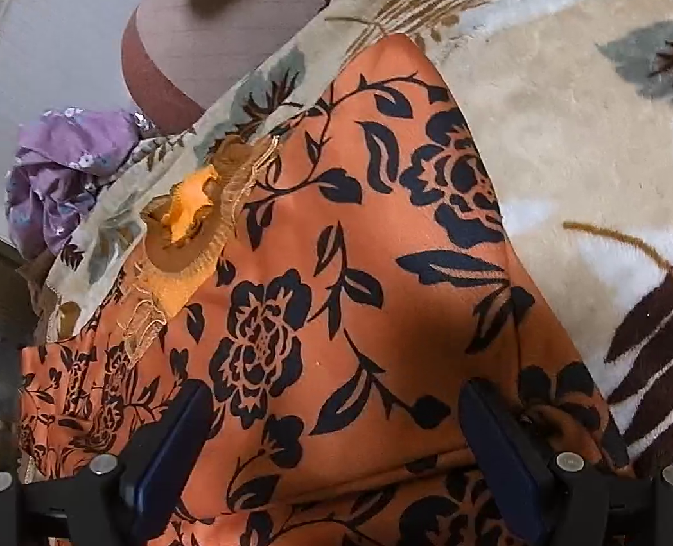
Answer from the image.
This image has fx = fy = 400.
camera depth of the cream leaf-patterned blanket at pixel 646,144 (cm) ... 10.5
the purple garment at pixel 69,170 range from camera (cm) ... 50.1
range to the spot at pixel 447,265 (cm) ... 12.8
